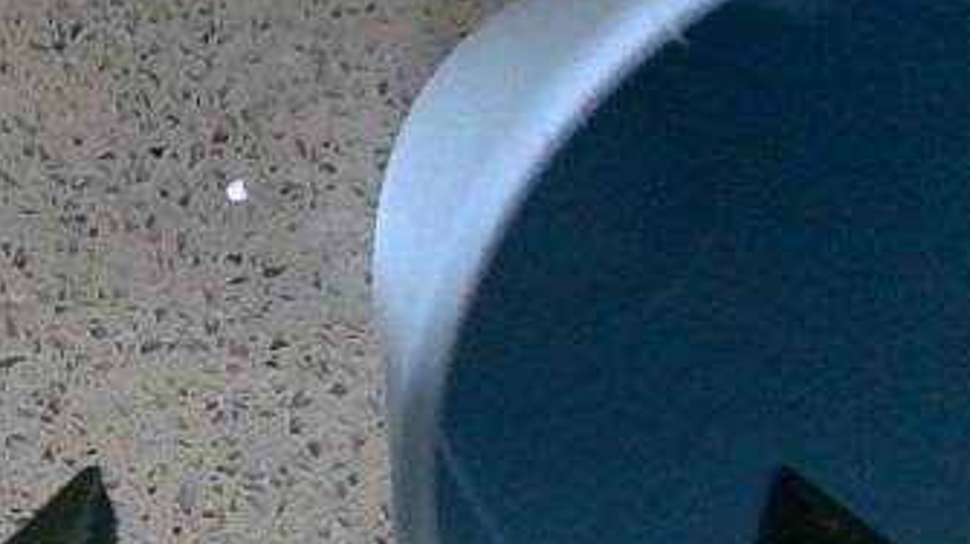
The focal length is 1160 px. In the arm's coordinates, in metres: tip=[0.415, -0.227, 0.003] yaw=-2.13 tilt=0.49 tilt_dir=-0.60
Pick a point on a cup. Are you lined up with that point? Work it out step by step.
Cup: pixel (551, 108)
Going straight down, the gripper lands at: (419, 511)
Error right in the picture ≈ 0.004 m
Error up in the picture ≈ 0.033 m
Picture right, in the arm's axes = (cos(yaw), sin(yaw)) = (cos(-2.13), sin(-2.13)) = (-0.531, -0.848)
Picture up, in the arm's axes = (-sin(yaw), cos(yaw)) = (0.848, -0.531)
Move = error right × picture right + error up × picture up = 0.004 × (-0.531, -0.848) + 0.033 × (0.848, -0.531) = (0.026, -0.021) m
Goal = tip + move = (0.415, -0.227) + (0.026, -0.021) = (0.441, -0.248) m
Distance to move = √(0.026² + (-0.021)²) = 0.033 m
Lined up (within 0.02 m)? 0.033 ≥ 0.02, so no
